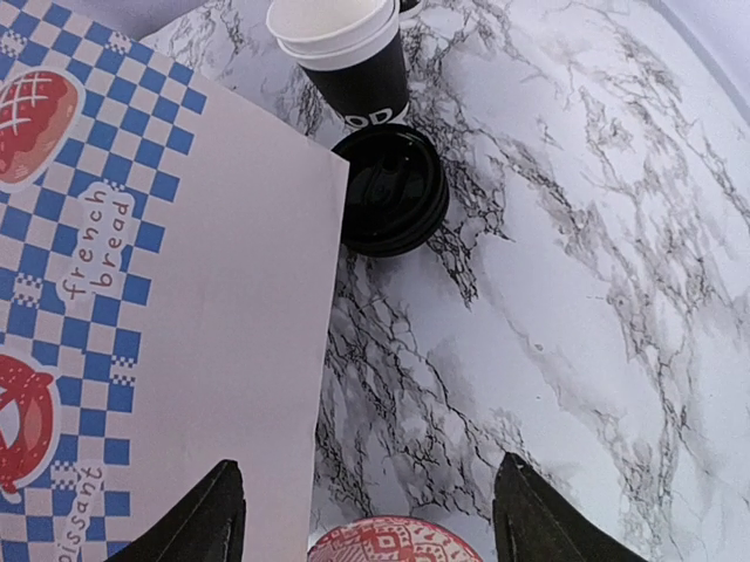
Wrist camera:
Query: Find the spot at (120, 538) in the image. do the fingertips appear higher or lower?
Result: The fingertips are higher in the image.
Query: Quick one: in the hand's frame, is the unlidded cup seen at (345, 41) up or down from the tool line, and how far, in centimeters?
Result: Go 12.2 cm up.
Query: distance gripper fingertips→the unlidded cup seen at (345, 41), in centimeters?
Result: Estimated at 22.9 cm.
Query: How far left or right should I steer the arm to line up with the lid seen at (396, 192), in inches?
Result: It comes to 0.8 in to the right.
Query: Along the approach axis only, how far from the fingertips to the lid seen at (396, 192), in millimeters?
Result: Something like 203 mm.
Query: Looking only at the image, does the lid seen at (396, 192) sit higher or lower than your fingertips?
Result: In the image, the lid seen at (396, 192) appears higher than the fingertips.
